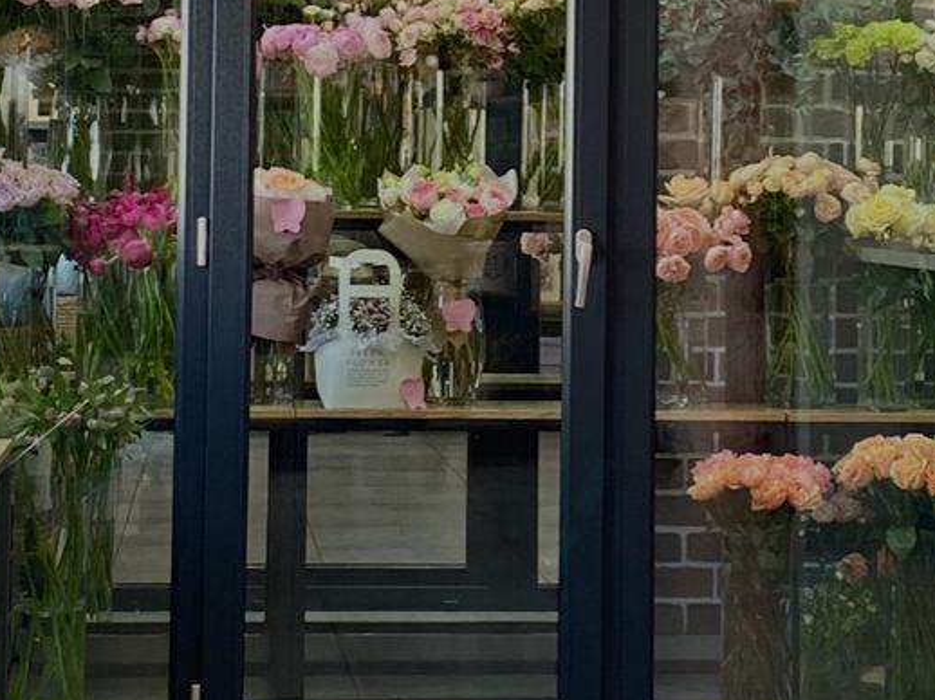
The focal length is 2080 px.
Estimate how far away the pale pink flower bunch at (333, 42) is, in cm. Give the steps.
Edge pixels: (259, 58), (390, 37)
Physical span ≈ 25.1 cm
Span in pixels = √((390 - 259)² + (58 - 37)²) = 133 px
Depth = focal length × physical span / span in pixels = 2080 × 25.1 / 133 = 392.5 cm
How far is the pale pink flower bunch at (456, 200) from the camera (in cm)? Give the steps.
Edge pixels: (377, 198), (517, 195)
Physical span ≈ 26.6 cm
Span in pixels = √((517 - 377)² + (198 - 195)²) = 140 px
Depth = focal length × physical span / span in pixels = 2080 × 26.6 / 140 = 395.2 cm
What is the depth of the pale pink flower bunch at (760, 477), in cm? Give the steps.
Edge pixels: (689, 478), (833, 486)
Physical span ≈ 27.7 cm
Span in pixels = √((833 - 689)² + (486 - 478)²) = 144 px
Depth = focal length × physical span / span in pixels = 2080 × 27.7 / 144 = 400.1 cm
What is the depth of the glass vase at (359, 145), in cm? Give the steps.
Edge pixels: (359, 67), (359, 207)
Physical span ≈ 26.4 cm
Span in pixels = 207 - 67 = 140 px
Depth = focal length × physical span / span in pixels = 2080 × 26.4 / 140 = 392.2 cm
